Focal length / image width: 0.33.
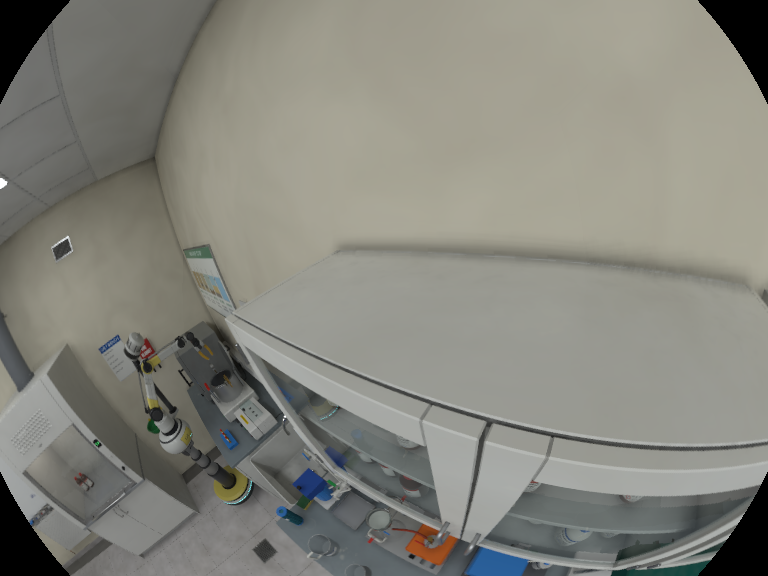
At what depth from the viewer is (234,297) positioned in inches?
55.18

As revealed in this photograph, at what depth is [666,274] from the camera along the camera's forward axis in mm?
211

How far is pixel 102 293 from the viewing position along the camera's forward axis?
137.0cm

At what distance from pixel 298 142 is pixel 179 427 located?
217.0 centimetres

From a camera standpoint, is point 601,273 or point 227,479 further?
point 227,479

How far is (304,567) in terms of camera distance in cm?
111.8

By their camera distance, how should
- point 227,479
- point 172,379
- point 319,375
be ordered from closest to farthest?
point 319,375, point 227,479, point 172,379

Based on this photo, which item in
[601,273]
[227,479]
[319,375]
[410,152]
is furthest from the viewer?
[227,479]

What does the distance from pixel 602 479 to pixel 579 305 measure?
18.8cm

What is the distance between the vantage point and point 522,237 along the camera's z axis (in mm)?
358

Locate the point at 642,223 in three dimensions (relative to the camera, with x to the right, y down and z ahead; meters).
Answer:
(0.369, -0.092, 0.224)

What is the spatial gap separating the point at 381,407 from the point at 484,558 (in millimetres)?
1098

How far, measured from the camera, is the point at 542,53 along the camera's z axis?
0.640ft

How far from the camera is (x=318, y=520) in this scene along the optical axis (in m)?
0.965

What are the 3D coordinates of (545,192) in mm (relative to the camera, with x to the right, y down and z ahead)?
(235, -139, 304)

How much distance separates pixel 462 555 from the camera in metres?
0.681

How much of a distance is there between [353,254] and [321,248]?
14.6 cm

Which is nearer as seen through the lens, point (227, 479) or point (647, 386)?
point (647, 386)

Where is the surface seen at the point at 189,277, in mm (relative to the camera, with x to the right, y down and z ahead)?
(-2056, -111, 2170)

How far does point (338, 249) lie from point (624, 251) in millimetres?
595

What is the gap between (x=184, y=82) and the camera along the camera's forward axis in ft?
2.366

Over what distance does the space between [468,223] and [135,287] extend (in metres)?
2.878
